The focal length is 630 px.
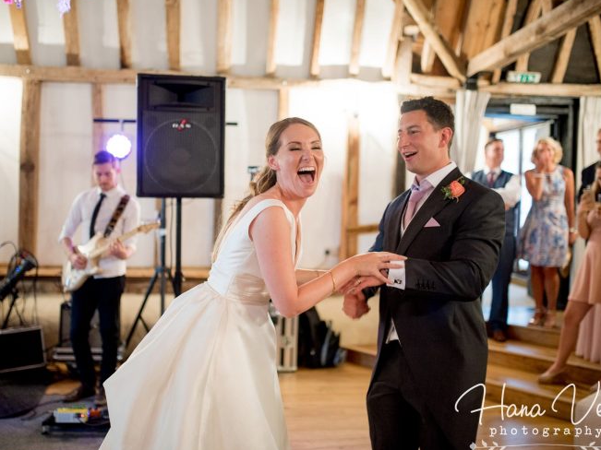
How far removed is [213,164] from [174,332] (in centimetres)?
208

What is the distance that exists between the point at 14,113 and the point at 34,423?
12.1 ft

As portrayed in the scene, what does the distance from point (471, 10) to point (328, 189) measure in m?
2.60

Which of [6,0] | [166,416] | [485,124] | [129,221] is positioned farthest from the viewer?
[485,124]

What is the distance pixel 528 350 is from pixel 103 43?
17.9ft

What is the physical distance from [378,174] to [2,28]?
4.50 m

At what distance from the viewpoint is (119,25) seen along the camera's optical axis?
21.8ft

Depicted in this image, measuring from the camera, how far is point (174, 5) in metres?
6.67

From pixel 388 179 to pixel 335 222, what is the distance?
812mm

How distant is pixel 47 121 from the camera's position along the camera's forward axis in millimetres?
6869

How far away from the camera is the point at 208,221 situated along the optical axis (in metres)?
7.18

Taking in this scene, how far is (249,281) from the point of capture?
2356mm

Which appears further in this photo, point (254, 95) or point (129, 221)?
point (254, 95)

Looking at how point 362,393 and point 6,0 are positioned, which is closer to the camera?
point 6,0

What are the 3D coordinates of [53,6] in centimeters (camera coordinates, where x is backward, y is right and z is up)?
(-673, -268, 237)

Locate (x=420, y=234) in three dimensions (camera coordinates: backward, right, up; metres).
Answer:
(-2.35, 0.45, -0.04)

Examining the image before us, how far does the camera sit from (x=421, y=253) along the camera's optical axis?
2.34m

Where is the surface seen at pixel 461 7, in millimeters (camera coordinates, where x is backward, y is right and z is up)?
(-7424, 1877, 2543)

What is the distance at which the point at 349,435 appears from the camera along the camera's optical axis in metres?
4.52

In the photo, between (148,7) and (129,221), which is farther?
(148,7)

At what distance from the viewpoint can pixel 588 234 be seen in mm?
5055

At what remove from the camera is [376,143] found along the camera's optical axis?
741cm

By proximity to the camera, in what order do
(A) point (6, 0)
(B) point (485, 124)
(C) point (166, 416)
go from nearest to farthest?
(C) point (166, 416) → (A) point (6, 0) → (B) point (485, 124)
